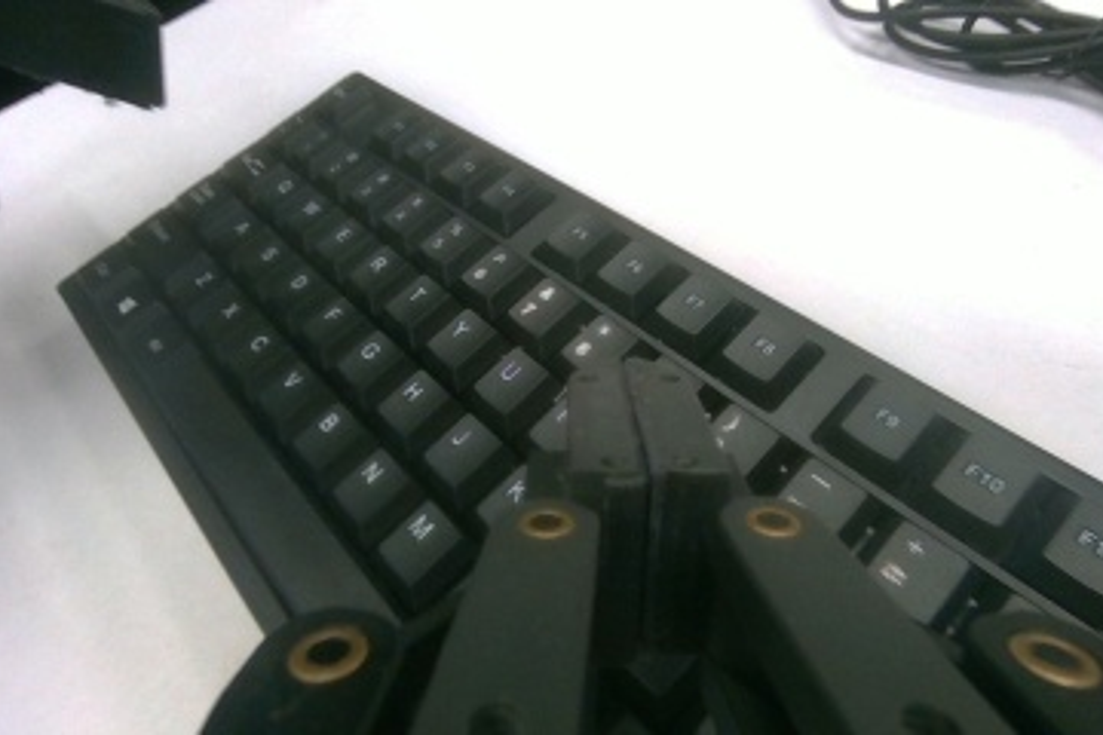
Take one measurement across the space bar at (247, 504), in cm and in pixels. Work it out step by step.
True size ≈ 2.4 cm
Endpoints: (209, 533), (288, 474)
Size in pixels = √((288 − 209)² + (533 − 474)²) = 99 px
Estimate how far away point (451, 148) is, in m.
0.203
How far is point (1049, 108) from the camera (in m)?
0.195
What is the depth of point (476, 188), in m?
0.193
